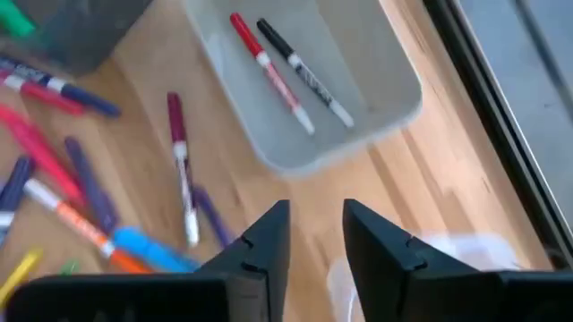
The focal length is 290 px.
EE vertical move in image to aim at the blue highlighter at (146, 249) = down
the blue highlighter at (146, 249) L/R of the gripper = left
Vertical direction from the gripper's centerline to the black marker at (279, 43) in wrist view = up
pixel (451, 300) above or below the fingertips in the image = below
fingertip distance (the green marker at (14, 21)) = 29 centimeters
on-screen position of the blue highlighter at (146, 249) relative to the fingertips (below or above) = below
